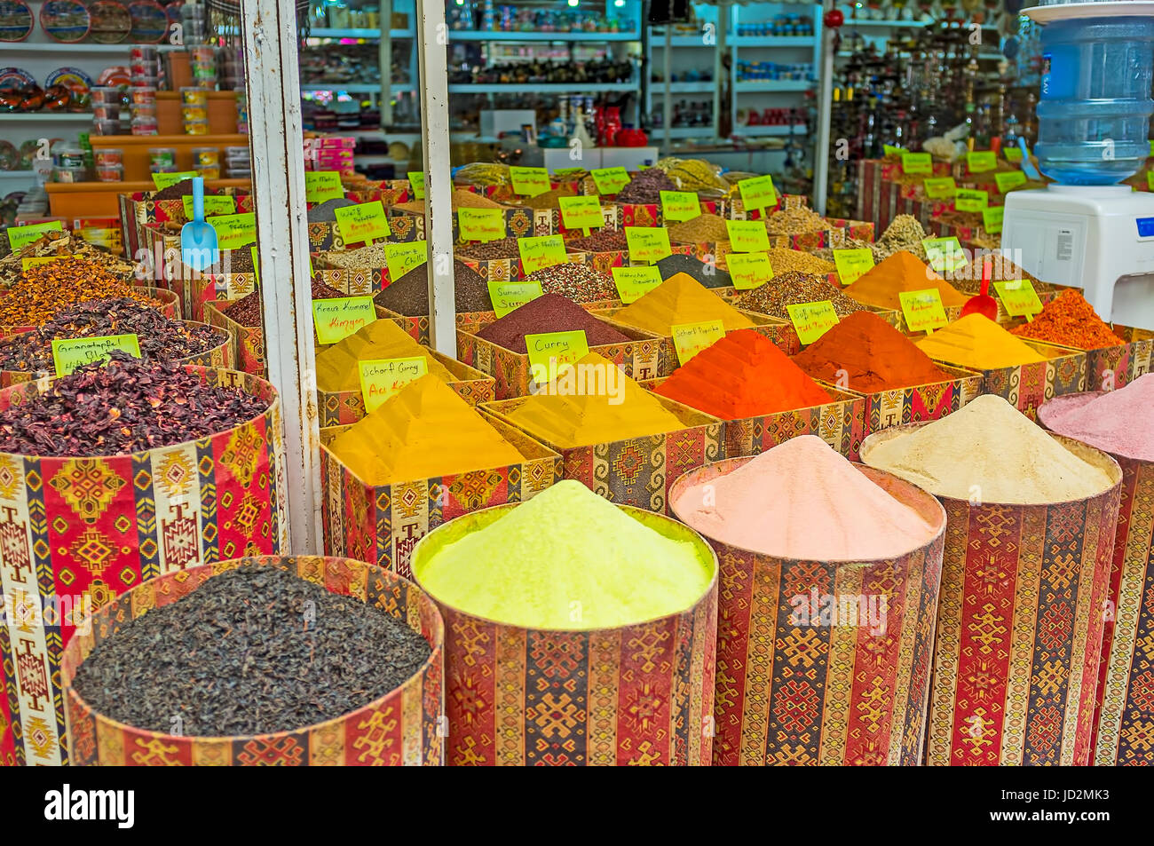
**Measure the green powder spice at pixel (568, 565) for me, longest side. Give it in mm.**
It's 407 mm long.

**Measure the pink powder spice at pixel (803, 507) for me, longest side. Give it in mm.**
It's 388 mm long.

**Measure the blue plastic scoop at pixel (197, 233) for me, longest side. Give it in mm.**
It's 208 mm long.

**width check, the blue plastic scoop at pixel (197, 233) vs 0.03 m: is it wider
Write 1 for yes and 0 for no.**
1

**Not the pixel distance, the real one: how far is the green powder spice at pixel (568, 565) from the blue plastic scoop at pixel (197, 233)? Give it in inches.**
Best guess: 73.6 in.

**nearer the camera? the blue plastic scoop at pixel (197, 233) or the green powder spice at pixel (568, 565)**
The closer one is the green powder spice.

